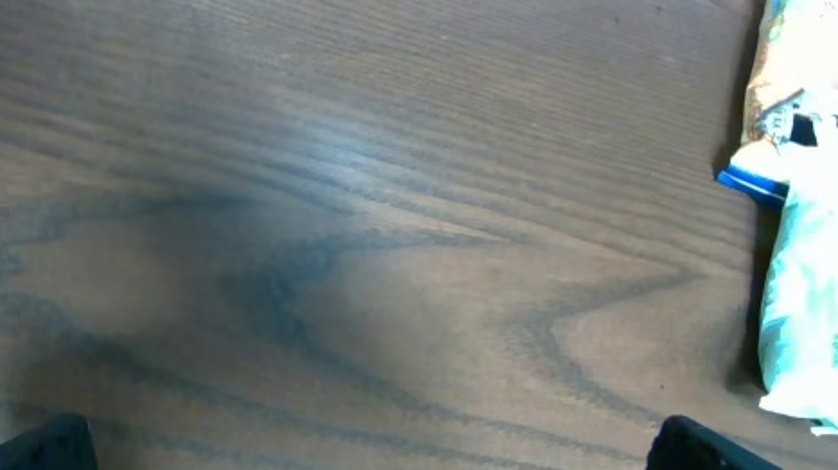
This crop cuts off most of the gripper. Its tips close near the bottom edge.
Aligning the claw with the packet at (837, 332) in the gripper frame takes 209 mm to the right and 77 mm down.
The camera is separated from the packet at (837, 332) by 257 mm.
